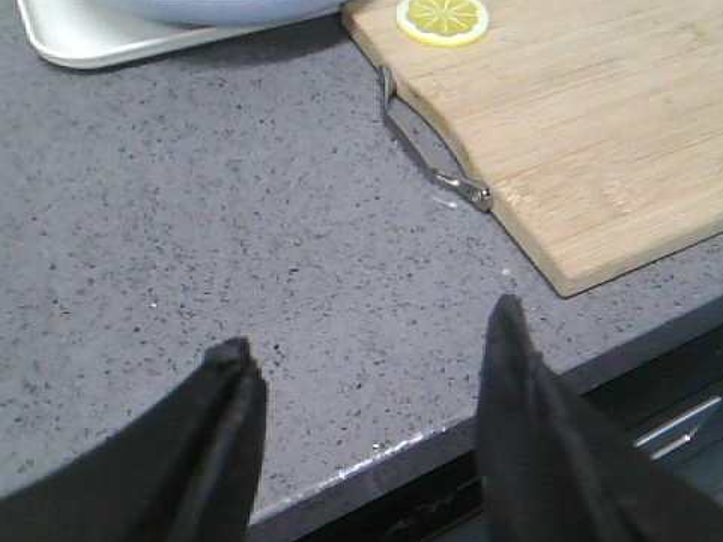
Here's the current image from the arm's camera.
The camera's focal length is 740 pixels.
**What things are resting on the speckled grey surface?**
wooden board with metal handle, lemon slice, white tray, pale blue object

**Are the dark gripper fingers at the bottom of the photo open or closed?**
open

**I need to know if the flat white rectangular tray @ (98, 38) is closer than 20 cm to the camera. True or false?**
false

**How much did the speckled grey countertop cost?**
The photo doesn't show what the countertop cost, so I can't tell.

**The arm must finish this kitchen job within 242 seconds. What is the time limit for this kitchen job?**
The time limit is 242 seconds.

